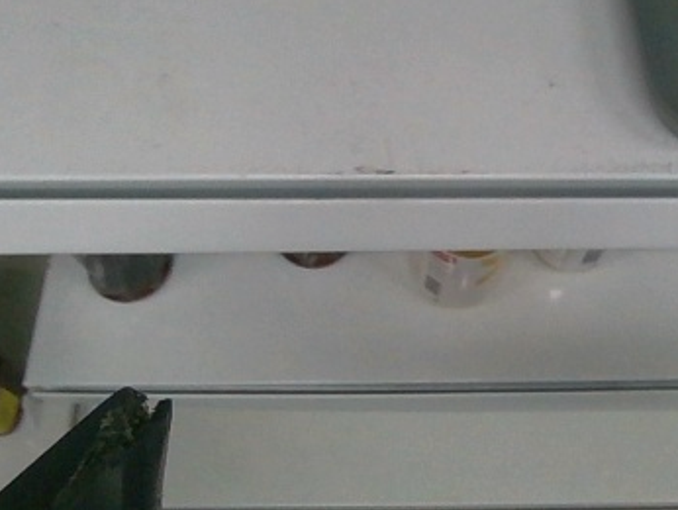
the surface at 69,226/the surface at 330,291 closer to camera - The surface at 69,226
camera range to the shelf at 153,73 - 339 mm
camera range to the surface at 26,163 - 321 mm
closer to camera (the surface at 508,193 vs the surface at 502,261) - The surface at 508,193
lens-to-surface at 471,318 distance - 582 mm
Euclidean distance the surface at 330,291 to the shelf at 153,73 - 292 mm
